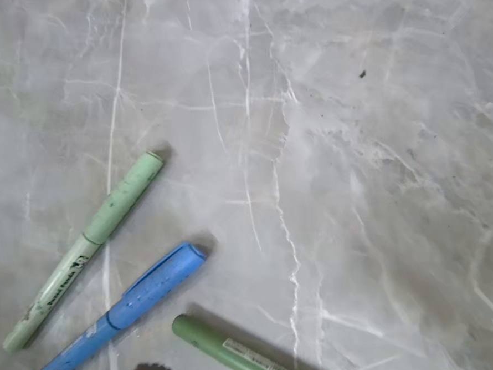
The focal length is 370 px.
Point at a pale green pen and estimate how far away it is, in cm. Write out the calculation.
Pixel: (147, 167)
Opposite edges: (7, 352), (156, 154)
Size in the image = √((156 - 7)² + (352 - 154)²) = 248 px
Physical size ≈ 13.8 cm
Depth = focal length × physical size / size in the image = 370 × 13.8 / 248 = 20.6 cm
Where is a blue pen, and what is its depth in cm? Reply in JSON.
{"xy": [180, 264], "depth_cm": 18.9}
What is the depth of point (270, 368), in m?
0.167
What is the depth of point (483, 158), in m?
0.165
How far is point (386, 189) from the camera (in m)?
0.176
